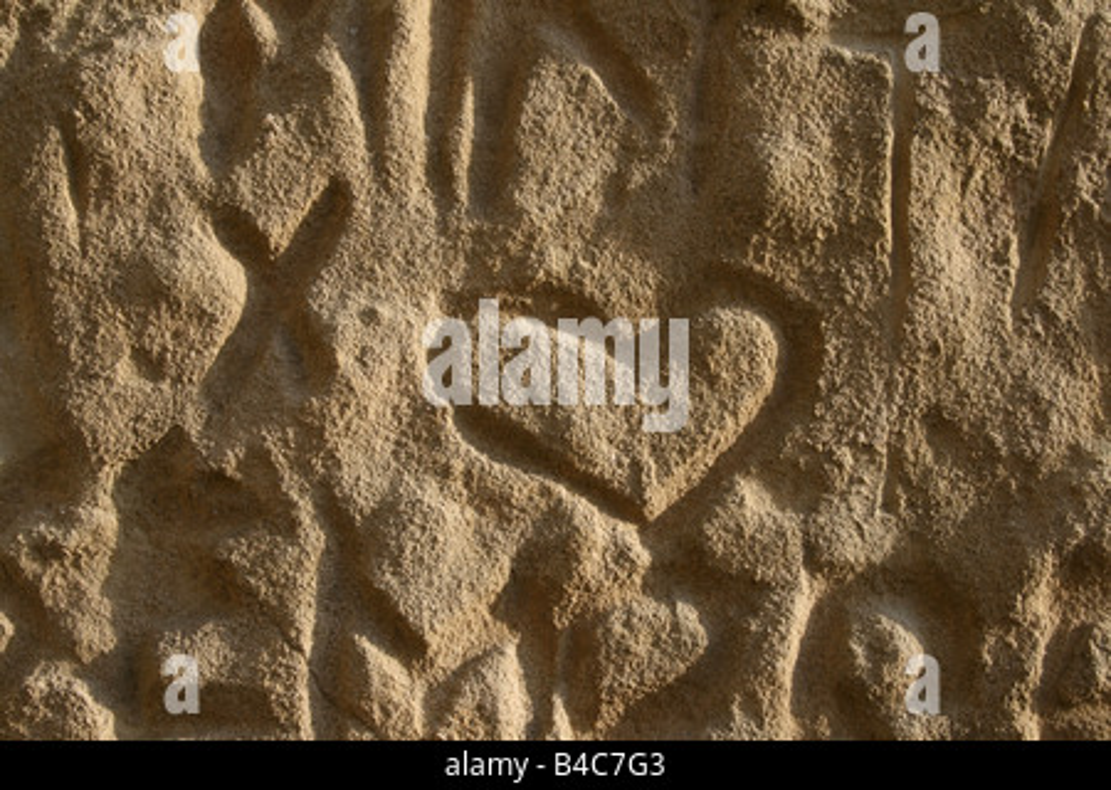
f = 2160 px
Prompt: Is the carved heart shape nearer than 100 cm to the camera or not?
Response: Yes

Prompt: I'd like to know the distance between the point at (50,324) and the carved heart shape at (620,433). I need it in centimeters.
Response: 17.5 cm

Prompt: What's the depth to the point at (50,324) in centimeters?
Response: 64.7 cm

